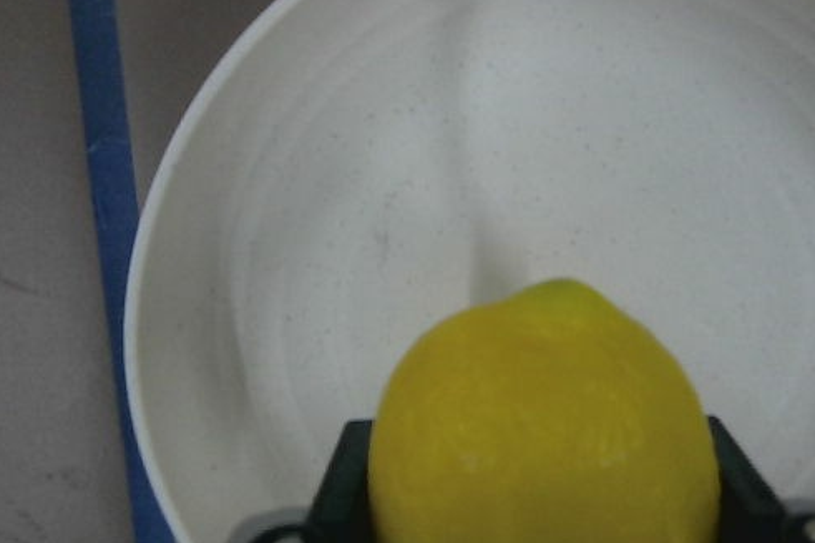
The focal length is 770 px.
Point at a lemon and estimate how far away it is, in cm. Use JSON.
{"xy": [541, 447], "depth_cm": 12.0}
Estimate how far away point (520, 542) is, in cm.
11.5
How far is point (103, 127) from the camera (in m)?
0.176
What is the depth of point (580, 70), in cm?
17.5
